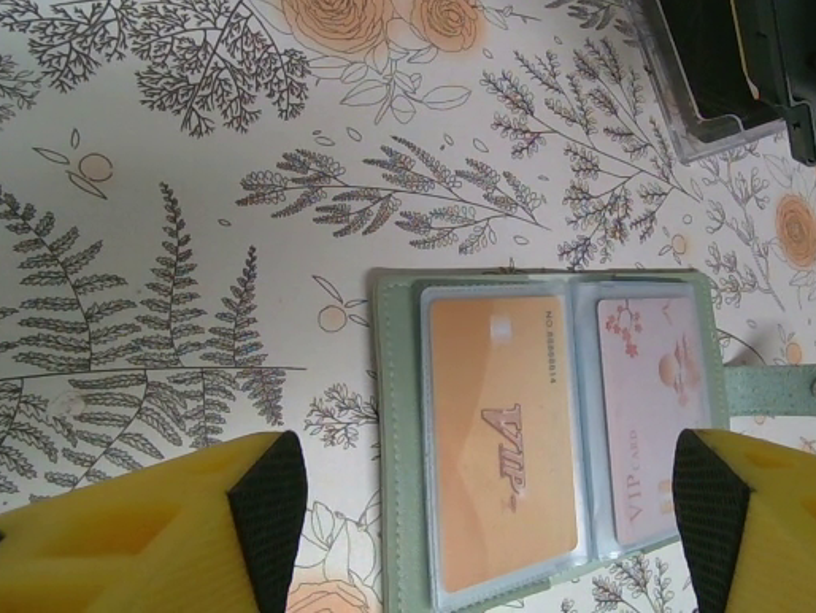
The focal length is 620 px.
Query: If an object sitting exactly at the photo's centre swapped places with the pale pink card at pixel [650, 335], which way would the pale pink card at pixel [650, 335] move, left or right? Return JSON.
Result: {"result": "left"}
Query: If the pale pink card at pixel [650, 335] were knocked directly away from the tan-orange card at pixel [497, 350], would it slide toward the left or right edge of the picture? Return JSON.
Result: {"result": "right"}
